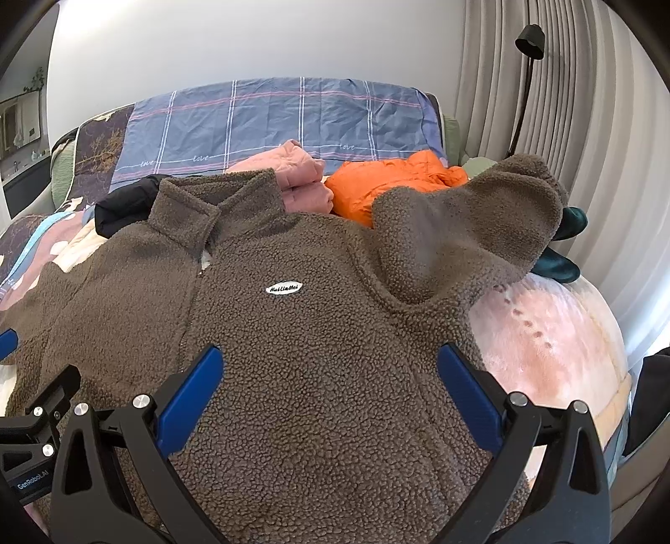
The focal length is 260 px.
[request] Which is the closer of the two, the bed @ (x=545, y=335) or the point at (x=270, y=434)?
(1) the bed @ (x=545, y=335)
(2) the point at (x=270, y=434)
[reply] 2
[request] Where along the depth axis is the point at (x=367, y=248), counting from the camera?
(1) 19.4 cm
(2) 6.7 cm
(3) 11.4 cm
(4) 33.1 cm
[reply] 4
[request] what is distance of the padded garment @ (x=302, y=176) to the camera
(1) 63.0 cm
(2) 92.5 cm
(3) 42.9 cm
(4) 29.3 cm
[reply] 3
[request] Can you tell how far the point at (x=247, y=194) is from the camera?
(1) 65.1 cm
(2) 37.8 cm
[reply] 2
